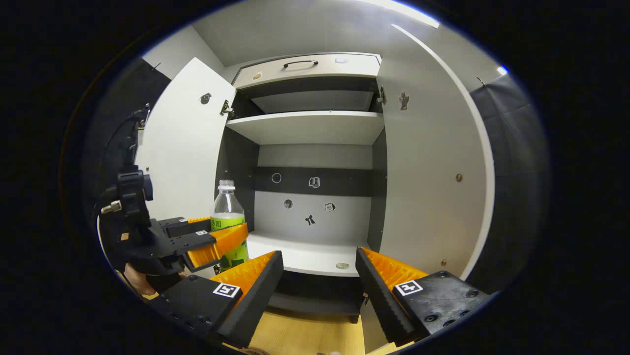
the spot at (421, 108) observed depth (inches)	6.3
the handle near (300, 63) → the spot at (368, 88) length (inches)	9.9
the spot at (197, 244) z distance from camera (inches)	4.5
